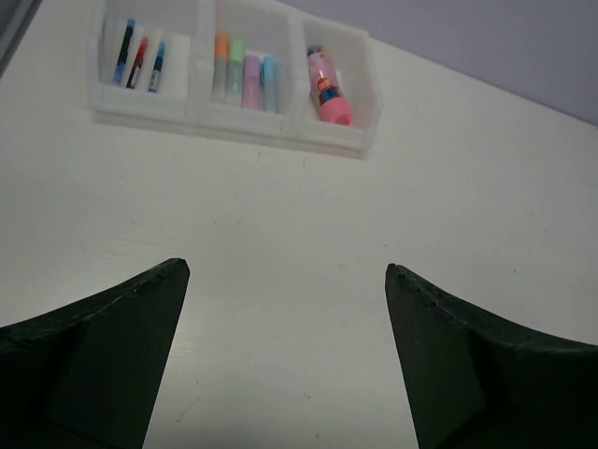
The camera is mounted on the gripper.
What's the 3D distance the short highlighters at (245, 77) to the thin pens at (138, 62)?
about 13.9 cm
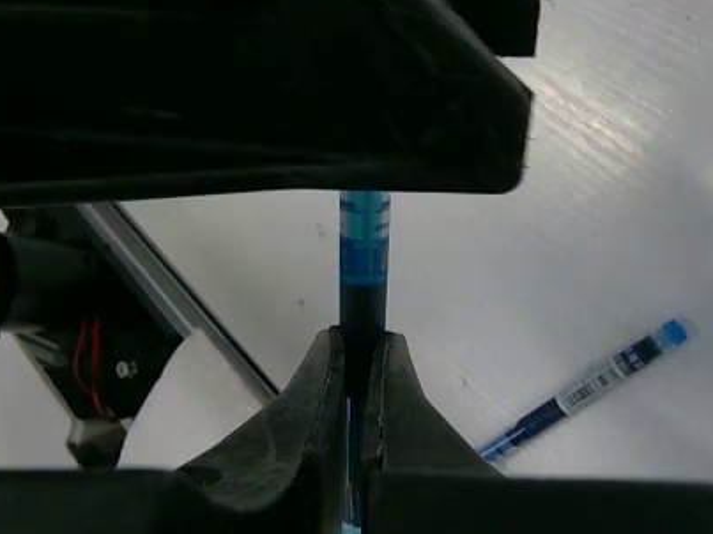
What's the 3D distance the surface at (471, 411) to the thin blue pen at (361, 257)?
about 19.9 cm
